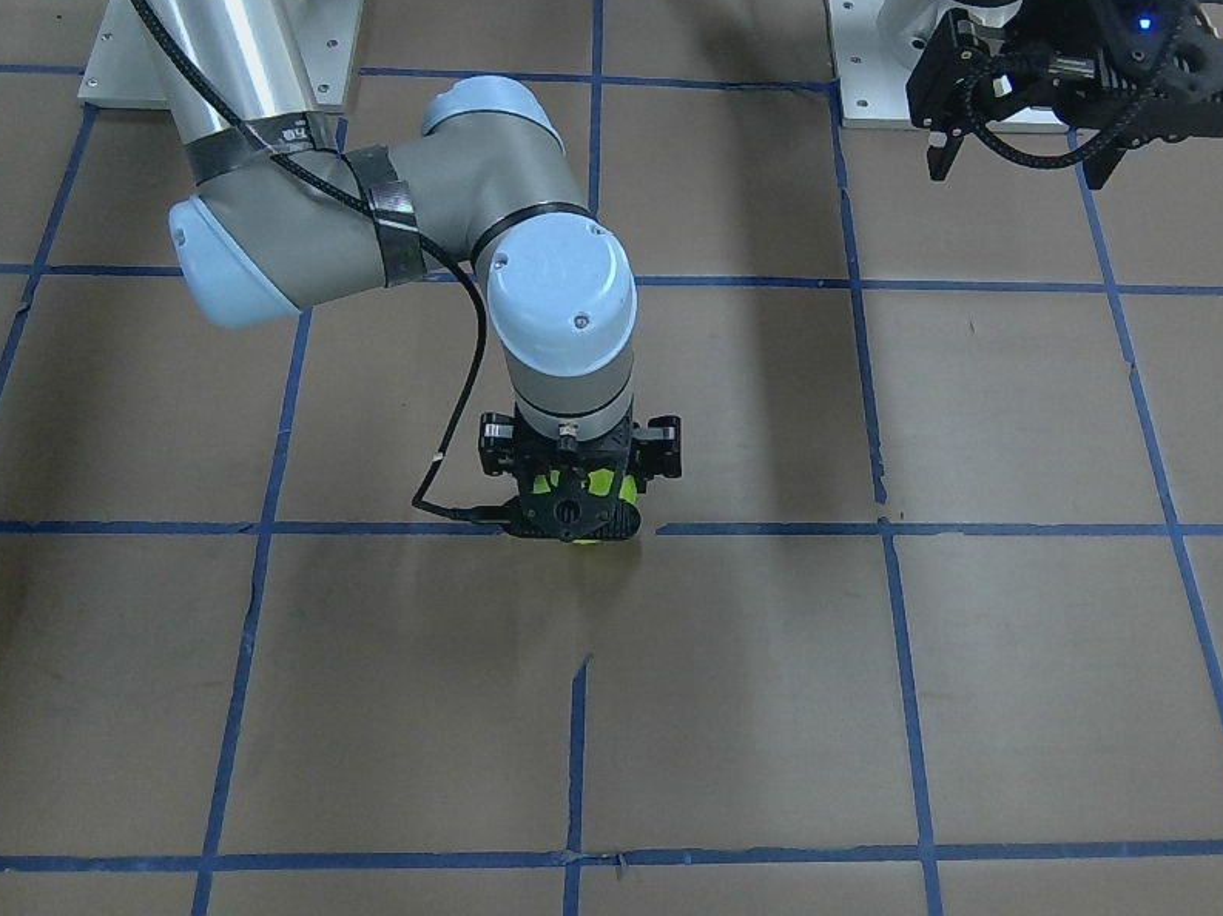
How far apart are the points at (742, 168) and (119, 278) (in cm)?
57.5
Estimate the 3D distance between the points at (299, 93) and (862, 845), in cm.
60.8
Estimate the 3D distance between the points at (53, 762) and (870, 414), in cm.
66.7
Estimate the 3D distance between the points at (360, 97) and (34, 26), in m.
0.351
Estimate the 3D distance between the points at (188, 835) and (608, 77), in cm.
76.0
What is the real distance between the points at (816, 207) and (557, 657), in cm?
48.7
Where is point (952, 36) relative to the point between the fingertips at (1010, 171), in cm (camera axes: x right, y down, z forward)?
-5.7, -5.0, -9.0
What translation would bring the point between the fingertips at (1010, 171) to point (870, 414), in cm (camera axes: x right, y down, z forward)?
-2.6, 15.2, 29.8
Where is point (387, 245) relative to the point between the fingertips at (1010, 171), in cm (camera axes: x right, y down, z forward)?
-35.2, 4.6, -2.7
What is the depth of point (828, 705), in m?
0.794
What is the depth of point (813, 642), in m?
0.816
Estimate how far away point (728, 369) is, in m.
0.933
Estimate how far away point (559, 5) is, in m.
1.146
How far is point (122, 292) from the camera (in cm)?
94.3
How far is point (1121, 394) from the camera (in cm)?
94.0
